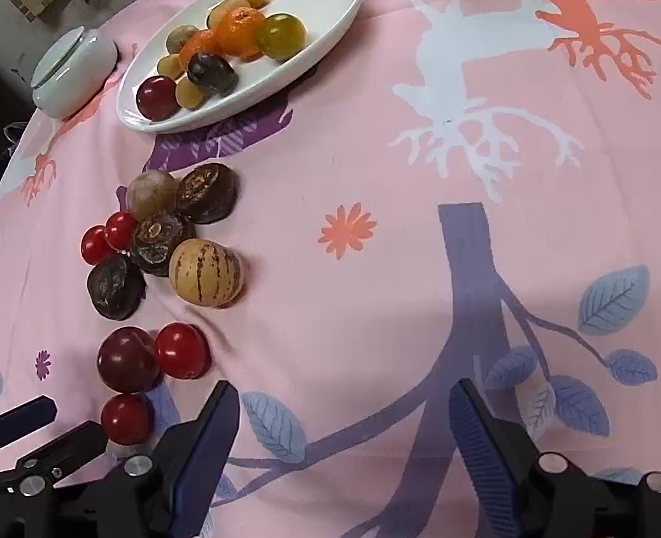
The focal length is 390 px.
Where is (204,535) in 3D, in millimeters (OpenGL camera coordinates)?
(-72, -146, -172)

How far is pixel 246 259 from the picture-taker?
0.750 feet

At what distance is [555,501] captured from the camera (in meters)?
0.06

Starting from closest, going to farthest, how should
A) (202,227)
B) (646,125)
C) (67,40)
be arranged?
1. (646,125)
2. (202,227)
3. (67,40)

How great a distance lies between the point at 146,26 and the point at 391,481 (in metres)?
0.60

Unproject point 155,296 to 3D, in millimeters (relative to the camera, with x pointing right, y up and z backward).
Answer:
(-117, -17, -243)

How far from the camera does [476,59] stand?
224mm

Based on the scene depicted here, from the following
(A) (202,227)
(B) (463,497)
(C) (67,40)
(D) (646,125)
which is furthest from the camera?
(C) (67,40)

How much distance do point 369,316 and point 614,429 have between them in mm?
131

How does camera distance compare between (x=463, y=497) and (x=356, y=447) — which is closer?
(x=463, y=497)

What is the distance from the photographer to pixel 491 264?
6.98 inches

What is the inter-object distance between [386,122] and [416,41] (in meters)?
0.08

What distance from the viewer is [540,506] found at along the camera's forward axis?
61 mm

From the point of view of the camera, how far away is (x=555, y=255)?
16.6 cm

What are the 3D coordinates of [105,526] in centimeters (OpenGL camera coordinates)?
(-4.4, -4.8, -5.4)

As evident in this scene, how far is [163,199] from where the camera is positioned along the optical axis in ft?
0.81

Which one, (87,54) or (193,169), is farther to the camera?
(87,54)

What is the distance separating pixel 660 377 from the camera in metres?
0.13

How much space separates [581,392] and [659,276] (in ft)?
0.23

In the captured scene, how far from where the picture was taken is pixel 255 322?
0.21 meters

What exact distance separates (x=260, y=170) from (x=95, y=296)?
14.6 centimetres

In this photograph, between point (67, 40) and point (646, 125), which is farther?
point (67, 40)
